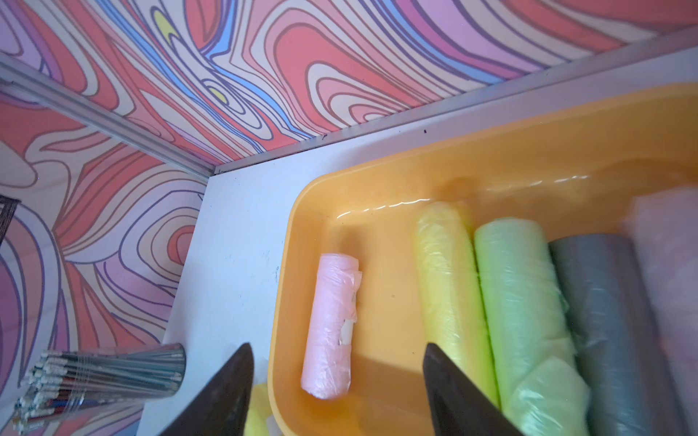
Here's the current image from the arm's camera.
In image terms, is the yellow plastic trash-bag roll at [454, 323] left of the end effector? no
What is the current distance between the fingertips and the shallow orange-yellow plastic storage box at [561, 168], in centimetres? 24.3cm
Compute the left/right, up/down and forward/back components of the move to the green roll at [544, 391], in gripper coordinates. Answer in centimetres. 13.0cm to the right, 7.2cm down, 3.1cm forward
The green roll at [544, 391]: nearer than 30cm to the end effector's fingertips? yes
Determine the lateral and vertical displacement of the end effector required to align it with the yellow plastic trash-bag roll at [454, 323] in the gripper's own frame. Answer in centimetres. 9.3cm to the right, 7.0cm down
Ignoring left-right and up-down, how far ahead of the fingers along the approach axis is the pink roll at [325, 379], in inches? 3.6in
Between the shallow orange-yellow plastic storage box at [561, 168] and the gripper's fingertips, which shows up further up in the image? the shallow orange-yellow plastic storage box at [561, 168]
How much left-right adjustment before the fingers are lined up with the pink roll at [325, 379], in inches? 0.5in to the left
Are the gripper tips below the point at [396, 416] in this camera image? no
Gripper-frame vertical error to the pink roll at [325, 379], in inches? 6.3in down
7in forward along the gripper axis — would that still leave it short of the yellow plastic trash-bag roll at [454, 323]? no
